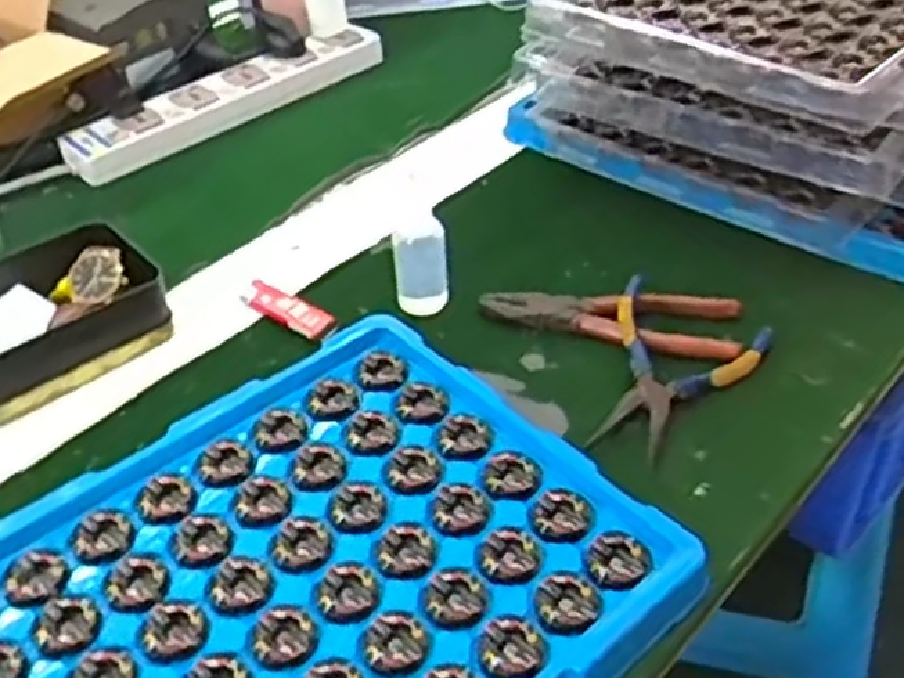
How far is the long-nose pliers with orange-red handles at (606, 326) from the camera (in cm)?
65.2
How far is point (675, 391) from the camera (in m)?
0.596
